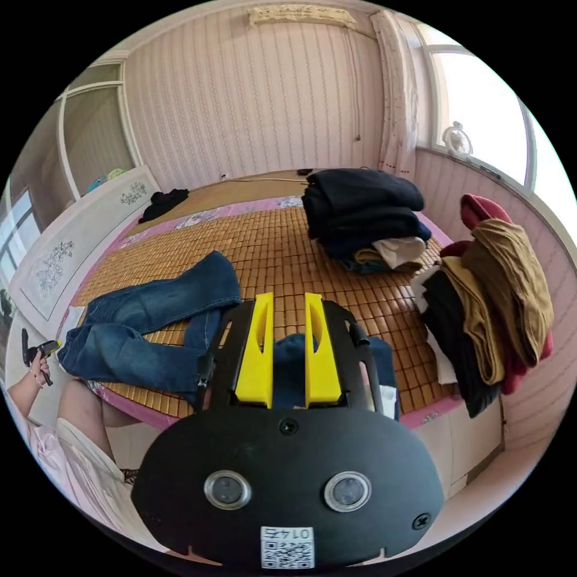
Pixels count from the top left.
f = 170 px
estimated depth of the point at (421, 207) ... 32.8 centimetres
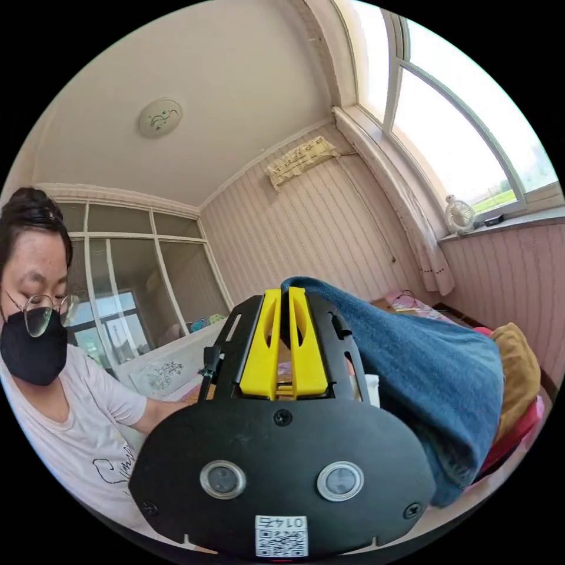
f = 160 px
estimated depth of the point at (136, 261) ... 149.6 centimetres
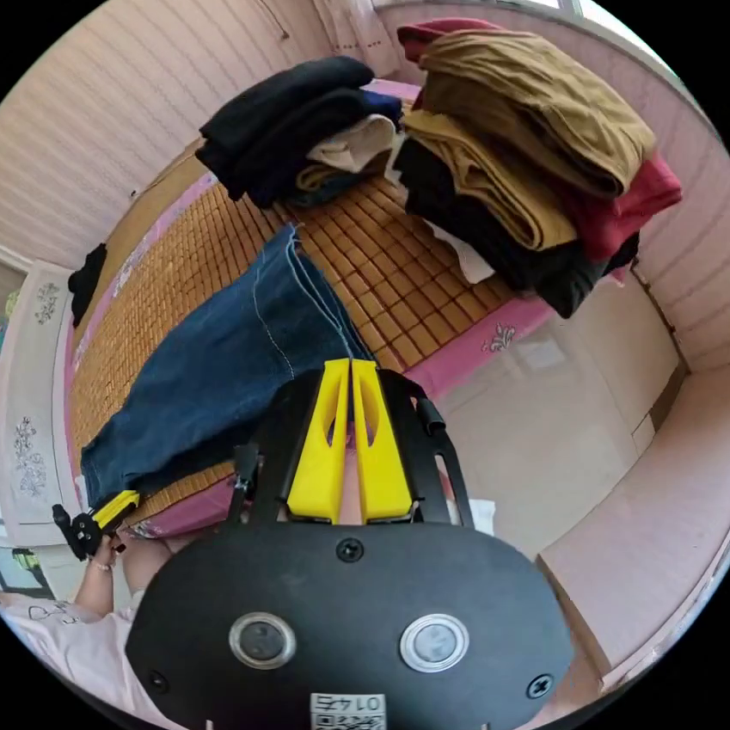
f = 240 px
estimated depth of the point at (456, 429) ... 72.9 centimetres
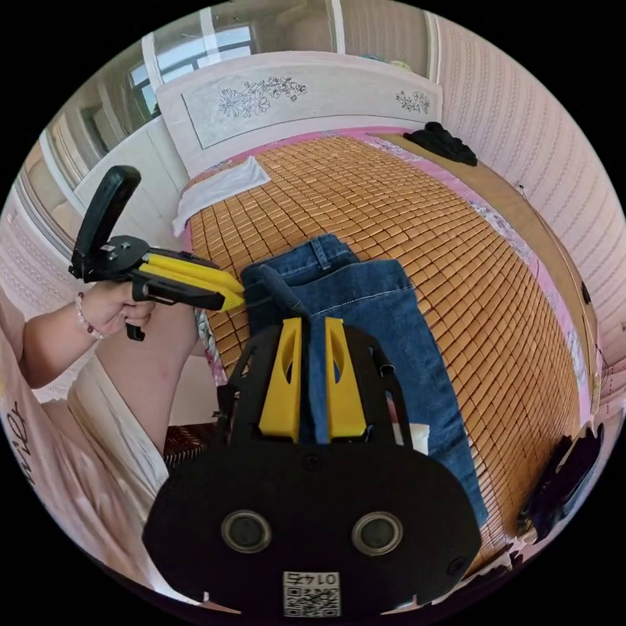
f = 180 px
estimated depth of the point at (447, 402) ... 21.4 centimetres
